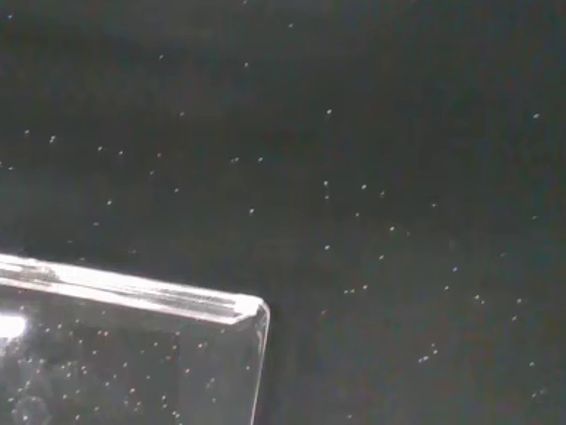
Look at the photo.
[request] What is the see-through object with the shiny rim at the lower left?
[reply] A clear plastic tray or box
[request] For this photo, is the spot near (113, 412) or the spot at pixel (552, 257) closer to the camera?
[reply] The spot near (113, 412).
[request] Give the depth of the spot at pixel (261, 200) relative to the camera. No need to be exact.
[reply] 13 in.
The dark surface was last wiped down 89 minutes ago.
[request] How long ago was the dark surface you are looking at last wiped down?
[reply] 89 minutes ago
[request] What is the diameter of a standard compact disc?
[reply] 12 centimetres
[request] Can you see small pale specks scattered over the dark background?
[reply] Yes, there are many small pale specks scattered over it.
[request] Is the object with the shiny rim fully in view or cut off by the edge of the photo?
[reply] It is cut off by the edge of the photo.
